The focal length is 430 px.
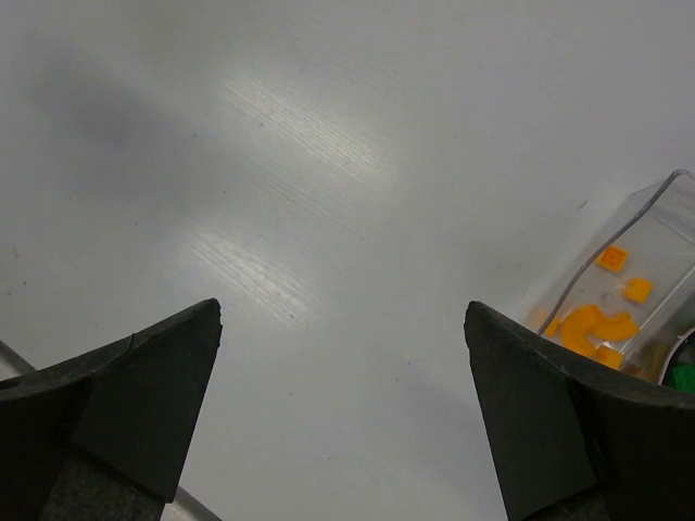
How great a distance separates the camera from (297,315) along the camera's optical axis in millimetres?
366

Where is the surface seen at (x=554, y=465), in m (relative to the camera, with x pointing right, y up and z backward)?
(0.038, -0.040, -0.081)

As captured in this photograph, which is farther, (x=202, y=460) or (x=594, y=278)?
(x=202, y=460)

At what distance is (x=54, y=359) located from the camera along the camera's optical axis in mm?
411

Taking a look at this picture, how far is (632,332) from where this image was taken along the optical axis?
0.314 meters

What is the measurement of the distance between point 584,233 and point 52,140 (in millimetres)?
485

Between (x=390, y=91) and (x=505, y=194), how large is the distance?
12.5 centimetres

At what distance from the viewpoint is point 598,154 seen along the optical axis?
0.322 meters

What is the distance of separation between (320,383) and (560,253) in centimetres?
22.1

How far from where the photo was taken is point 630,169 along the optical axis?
0.318 meters

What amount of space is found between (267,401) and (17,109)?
1.231 feet

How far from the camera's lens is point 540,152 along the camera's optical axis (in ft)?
1.081

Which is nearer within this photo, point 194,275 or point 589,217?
point 589,217

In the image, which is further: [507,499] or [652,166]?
[652,166]

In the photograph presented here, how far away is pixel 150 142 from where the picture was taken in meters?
0.389

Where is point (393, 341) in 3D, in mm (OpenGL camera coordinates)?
(31, -68, -352)

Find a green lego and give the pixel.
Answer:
[684,377]

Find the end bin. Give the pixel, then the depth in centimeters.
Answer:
(641, 284), 31.7 centimeters

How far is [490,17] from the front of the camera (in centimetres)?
33.4
